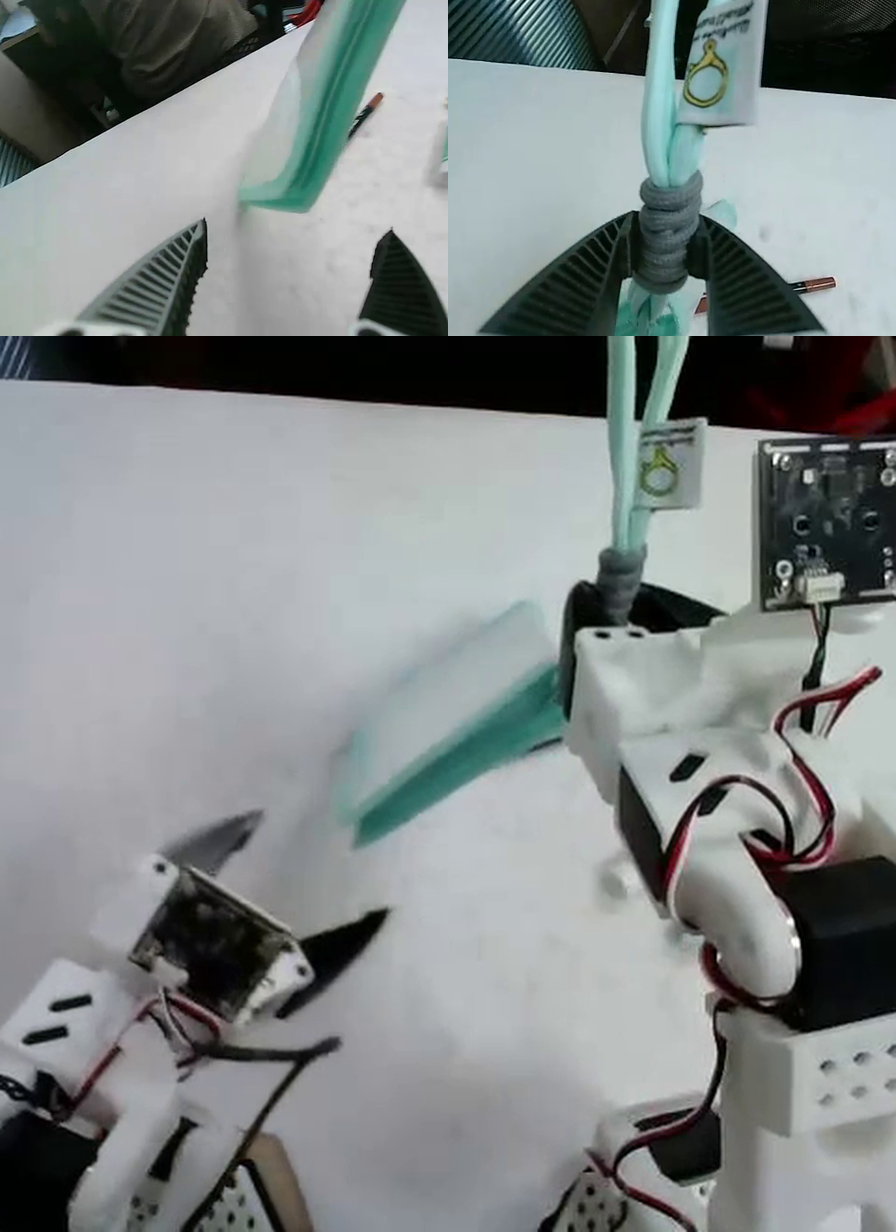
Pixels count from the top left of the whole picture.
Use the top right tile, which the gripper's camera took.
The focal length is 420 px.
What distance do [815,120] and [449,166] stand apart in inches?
16.70

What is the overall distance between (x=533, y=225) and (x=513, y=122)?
15.5 cm

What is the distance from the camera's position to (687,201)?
12.4 cm

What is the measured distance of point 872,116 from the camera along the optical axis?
1.517 feet

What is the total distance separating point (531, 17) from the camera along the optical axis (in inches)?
41.76

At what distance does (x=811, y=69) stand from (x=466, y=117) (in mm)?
597

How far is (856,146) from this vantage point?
44.1cm

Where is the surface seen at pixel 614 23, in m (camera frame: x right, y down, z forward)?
(-0.180, -0.454, 1.304)

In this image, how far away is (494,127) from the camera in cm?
51.7

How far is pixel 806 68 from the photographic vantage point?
31.05 inches

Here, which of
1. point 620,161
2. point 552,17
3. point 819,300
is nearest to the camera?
point 819,300

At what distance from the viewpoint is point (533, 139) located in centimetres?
49.8

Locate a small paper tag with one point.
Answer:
(728, 62)

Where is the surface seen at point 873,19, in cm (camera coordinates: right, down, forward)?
(35.0, -25.8, 71.7)

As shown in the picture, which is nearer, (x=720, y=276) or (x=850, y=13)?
(x=720, y=276)

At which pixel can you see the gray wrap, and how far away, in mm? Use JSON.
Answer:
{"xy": [666, 233], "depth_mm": 126}

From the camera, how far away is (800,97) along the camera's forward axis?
0.489 metres

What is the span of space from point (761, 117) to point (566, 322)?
0.420 meters

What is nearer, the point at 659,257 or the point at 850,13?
the point at 659,257
